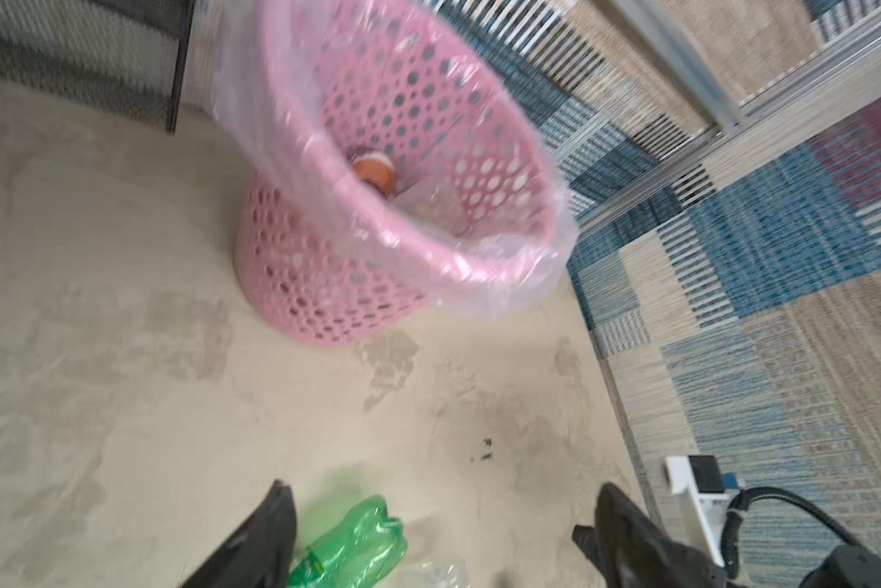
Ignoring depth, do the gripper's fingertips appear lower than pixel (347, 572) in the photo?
No.

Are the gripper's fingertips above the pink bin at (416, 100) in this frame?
No.

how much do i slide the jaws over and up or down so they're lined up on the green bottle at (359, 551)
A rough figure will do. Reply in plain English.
The lateral and vertical move bringing the gripper in line with the green bottle at (359, 551) is 7 centimetres to the left and 24 centimetres down.

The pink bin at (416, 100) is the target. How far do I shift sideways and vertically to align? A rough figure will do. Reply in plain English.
In the plane at right angles to the fingers, the tool must move to align with the pink bin at (416, 100) by 3 centimetres to the left and 7 centimetres up.

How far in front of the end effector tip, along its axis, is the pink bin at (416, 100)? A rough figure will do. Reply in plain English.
Measured along the approach axis, the fingertips are short of the pink bin at (416, 100) by 38 centimetres.

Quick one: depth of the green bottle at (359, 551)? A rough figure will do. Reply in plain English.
The camera sees the green bottle at (359, 551) at a depth of 32 centimetres.

